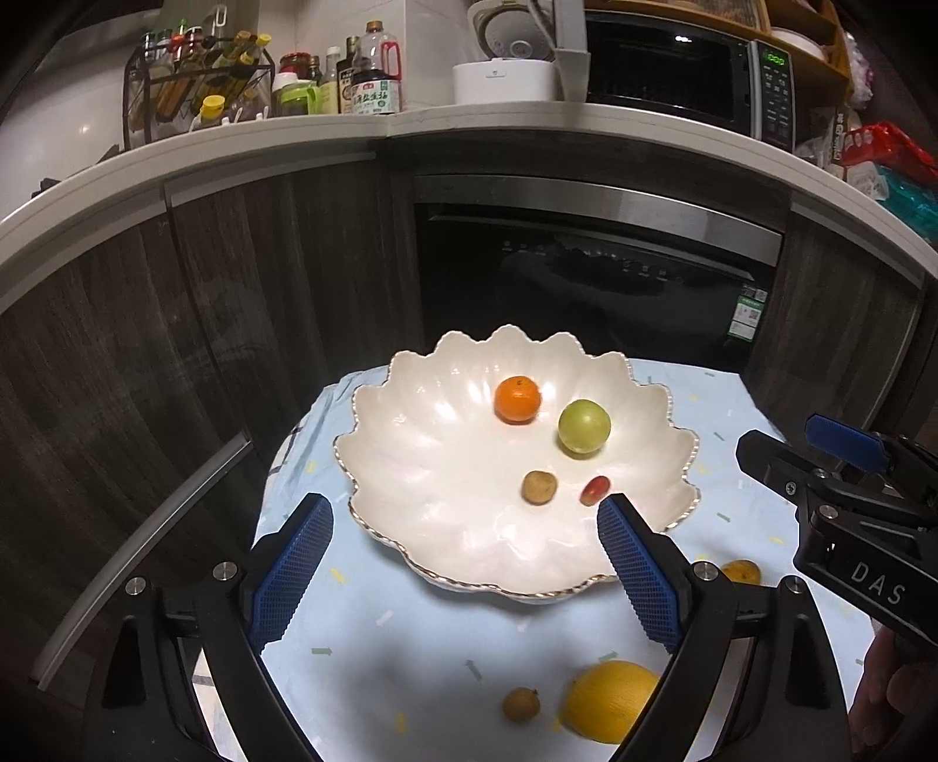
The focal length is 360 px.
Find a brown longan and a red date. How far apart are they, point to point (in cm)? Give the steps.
Brown longan: pixel (540, 486), depth ≈ 27.0 cm
Red date: pixel (594, 489), depth ≈ 27.3 cm
Difference across the image ≈ 4.7 cm
Depth difference = 27.3 − 27.0 = 0.3 cm
Total distance = √(difference across the image² + depth difference²) = √(4.7² + 0.3²) = 4.7 cm
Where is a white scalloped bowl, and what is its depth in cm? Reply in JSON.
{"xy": [422, 469], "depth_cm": 30.8}
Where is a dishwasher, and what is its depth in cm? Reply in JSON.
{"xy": [586, 281], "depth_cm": 50.4}
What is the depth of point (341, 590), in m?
0.223
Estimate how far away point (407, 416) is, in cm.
32.7
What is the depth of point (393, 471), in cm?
28.9
